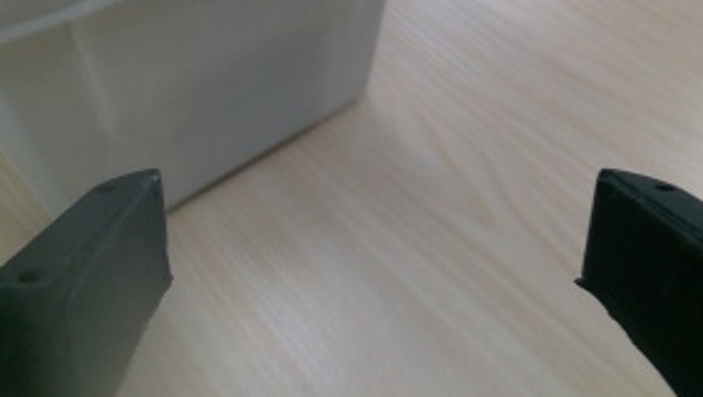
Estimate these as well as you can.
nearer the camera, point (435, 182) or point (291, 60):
point (291, 60)
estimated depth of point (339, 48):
22 cm
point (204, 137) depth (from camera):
20 cm
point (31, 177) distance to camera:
16 cm
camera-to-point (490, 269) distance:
23 cm
